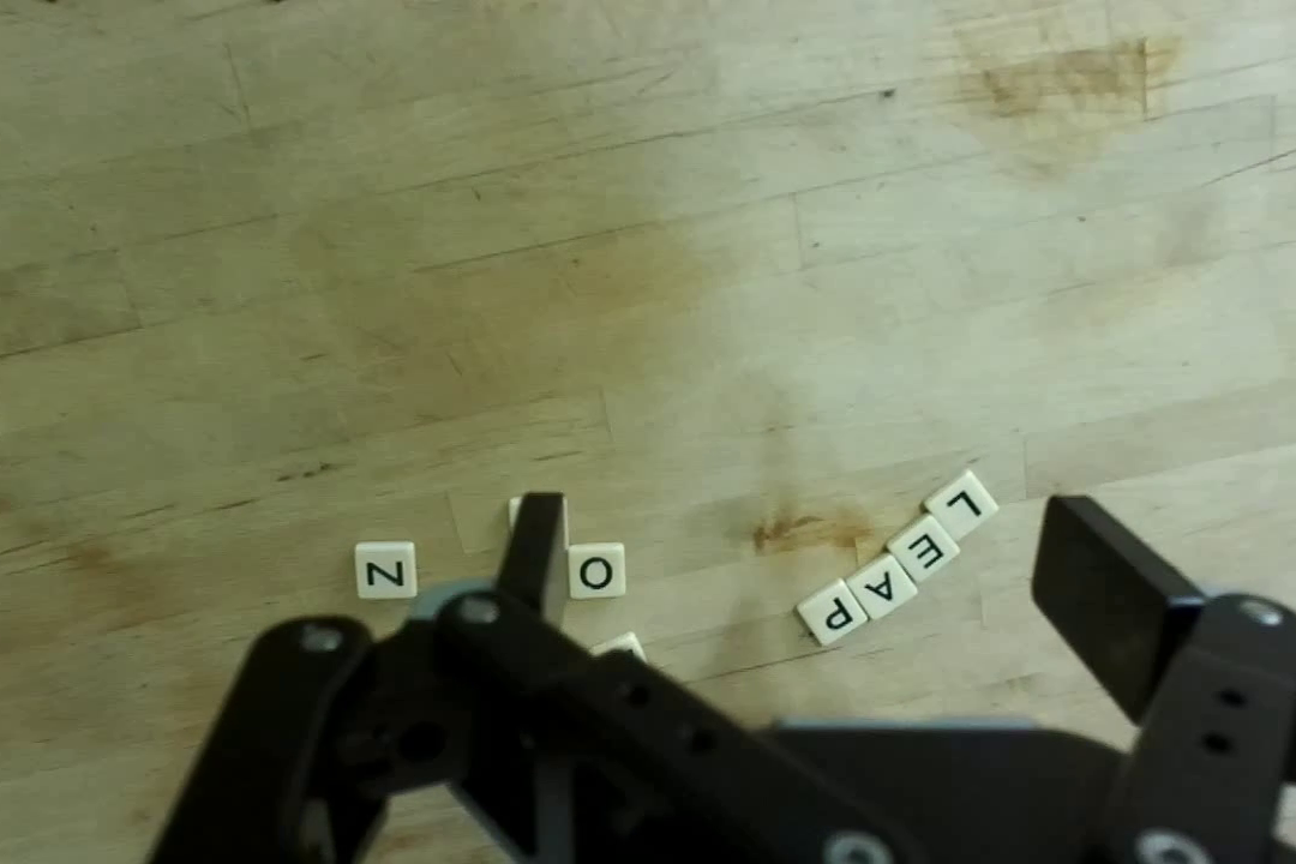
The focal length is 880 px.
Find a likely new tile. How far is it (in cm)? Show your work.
Position in the image: (382, 559)
Opposite edges: (355, 571), (415, 568)
Size in pixels = sqrt((415 - 355)^2 + (571 - 568)^2) = 60 px
True size: about 1.9 cm
Depth = focal length * true size / size in pixels = 880 * 1.9 / 60 = 27.9 cm
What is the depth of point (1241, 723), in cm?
8.7
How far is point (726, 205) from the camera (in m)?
0.264
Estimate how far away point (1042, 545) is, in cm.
15.8
